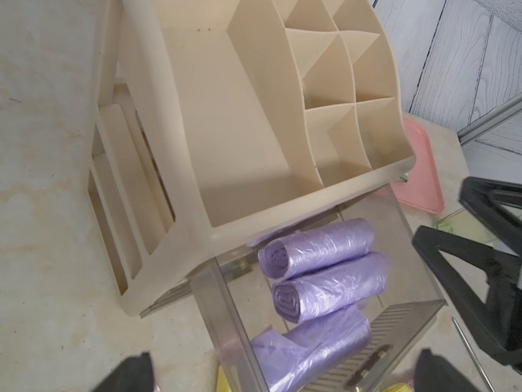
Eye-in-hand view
Question: How far left or right of the fingertips is the lilac roll at (298, 356)? Tell me briefly.
Answer: From here, 1.6 centimeters right.

Question: How far left or right of the fingertips is the purple roll at (308, 250)? Tell me briefly.
Answer: From here, 2.4 centimeters right.

Question: How far left or right of the fingertips is the beige organizer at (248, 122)? Tell me briefly.
Answer: From here, 1.8 centimeters left.

Question: In the end effector frame, what up/down move lines me up with the beige organizer? Tell me briefly.
Answer: A correction of 1.3 centimeters up.

